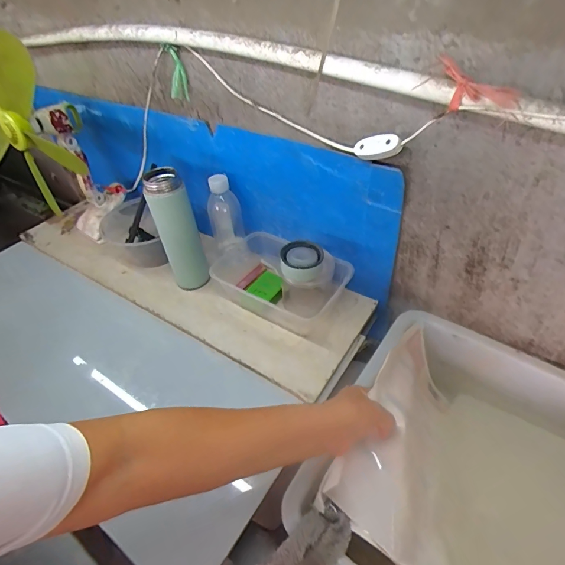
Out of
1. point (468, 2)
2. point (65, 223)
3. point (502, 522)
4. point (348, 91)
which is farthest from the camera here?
point (65, 223)

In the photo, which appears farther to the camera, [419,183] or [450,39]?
[419,183]

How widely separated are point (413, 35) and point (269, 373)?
43.2 centimetres

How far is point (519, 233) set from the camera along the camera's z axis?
40.2cm

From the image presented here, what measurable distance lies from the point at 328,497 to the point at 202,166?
540 millimetres

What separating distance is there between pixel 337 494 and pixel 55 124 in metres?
0.817

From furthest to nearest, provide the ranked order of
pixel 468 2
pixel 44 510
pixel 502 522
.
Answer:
pixel 502 522, pixel 468 2, pixel 44 510

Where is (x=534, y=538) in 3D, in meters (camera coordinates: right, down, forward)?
(0.320, 0.325, 0.456)

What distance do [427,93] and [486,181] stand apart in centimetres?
11.8

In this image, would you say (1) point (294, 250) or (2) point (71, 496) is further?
(1) point (294, 250)

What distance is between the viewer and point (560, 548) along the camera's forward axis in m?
0.442

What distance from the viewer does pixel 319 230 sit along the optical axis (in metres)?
0.574

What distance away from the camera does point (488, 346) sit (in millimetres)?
521

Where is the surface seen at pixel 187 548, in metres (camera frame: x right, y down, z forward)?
(-0.106, 0.296, 0.400)

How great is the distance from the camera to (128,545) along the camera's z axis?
1.319 feet

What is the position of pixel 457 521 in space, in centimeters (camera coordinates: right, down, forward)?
(23.7, 32.3, 48.5)

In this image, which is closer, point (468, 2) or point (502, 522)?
point (468, 2)

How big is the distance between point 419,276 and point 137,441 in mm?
417

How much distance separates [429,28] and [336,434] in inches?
15.41

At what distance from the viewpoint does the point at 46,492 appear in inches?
9.10

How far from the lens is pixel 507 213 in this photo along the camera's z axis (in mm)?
395

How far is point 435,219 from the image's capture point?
17.57 inches

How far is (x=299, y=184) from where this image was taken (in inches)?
20.97
